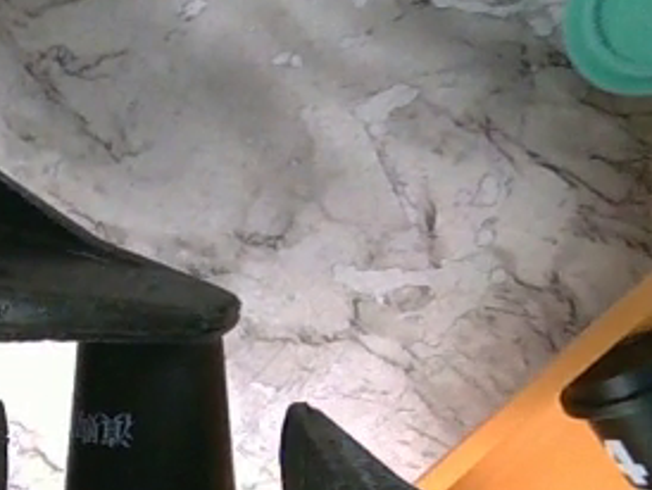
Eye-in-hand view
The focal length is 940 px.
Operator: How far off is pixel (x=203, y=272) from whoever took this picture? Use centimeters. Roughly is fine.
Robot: That's 29cm.
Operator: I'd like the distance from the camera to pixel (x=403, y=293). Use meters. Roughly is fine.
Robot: 0.29m, roughly.
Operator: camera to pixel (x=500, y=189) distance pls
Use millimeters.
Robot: That's 283mm.
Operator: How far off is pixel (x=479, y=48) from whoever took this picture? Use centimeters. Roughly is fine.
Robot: About 28cm.
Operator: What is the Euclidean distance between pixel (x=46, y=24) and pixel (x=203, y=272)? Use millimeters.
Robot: They're about 97mm apart.
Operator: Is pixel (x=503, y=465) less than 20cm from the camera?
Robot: no
